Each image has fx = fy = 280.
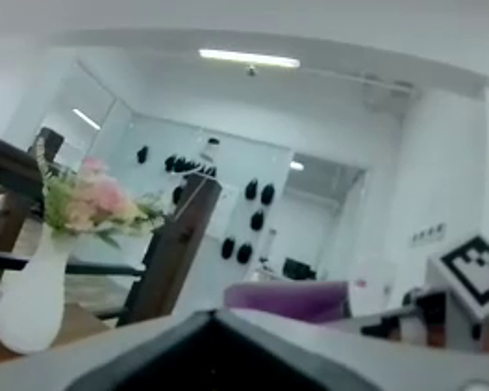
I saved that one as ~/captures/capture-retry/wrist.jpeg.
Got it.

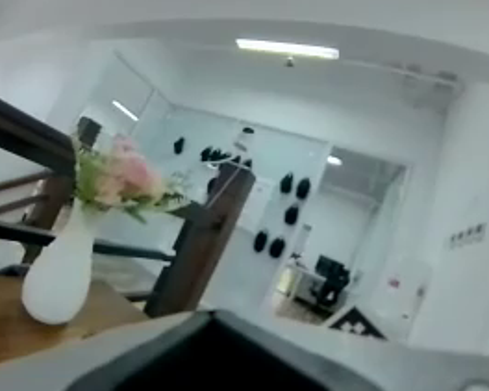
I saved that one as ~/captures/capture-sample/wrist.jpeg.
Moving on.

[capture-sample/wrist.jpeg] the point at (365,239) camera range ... 12.6 feet
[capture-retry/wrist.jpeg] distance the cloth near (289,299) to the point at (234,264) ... 11.3 feet
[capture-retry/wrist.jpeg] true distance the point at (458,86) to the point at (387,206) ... 6.6 feet
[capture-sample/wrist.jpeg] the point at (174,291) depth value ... 4.4 feet
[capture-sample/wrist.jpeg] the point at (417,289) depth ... 8.2 feet
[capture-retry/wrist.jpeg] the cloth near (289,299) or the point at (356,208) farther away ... The point at (356,208)
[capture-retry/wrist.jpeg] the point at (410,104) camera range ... 11.3 feet
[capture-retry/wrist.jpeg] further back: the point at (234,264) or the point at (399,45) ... The point at (234,264)
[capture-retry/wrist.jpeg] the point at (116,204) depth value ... 1.3 feet
